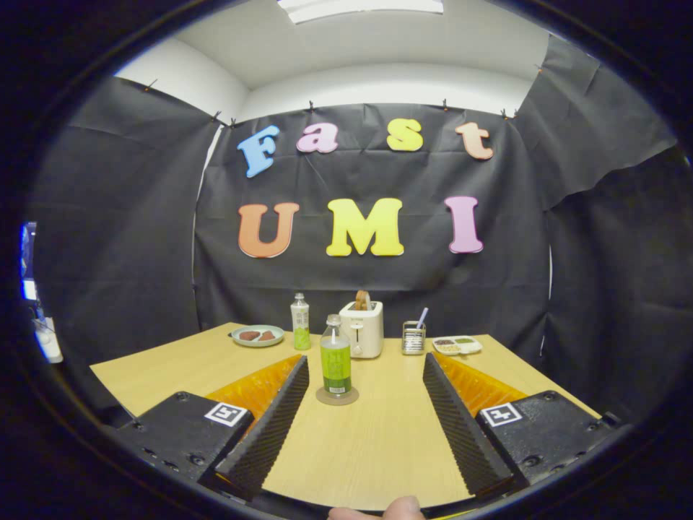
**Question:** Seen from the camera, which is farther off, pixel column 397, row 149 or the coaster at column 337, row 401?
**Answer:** pixel column 397, row 149

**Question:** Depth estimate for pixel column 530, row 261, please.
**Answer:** 77.1 centimetres

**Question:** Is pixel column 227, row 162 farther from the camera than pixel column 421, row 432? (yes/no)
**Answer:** yes

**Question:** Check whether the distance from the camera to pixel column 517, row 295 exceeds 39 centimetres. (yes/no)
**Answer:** yes

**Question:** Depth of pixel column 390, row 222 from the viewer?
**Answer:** 98.3 centimetres

